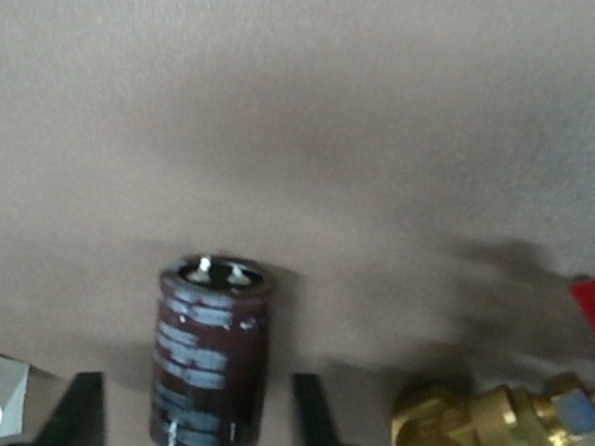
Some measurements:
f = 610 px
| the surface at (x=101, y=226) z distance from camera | 16.6 centimeters. |
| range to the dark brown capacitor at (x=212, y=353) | 14.5 centimeters. |
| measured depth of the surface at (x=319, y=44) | 15.3 centimeters. |
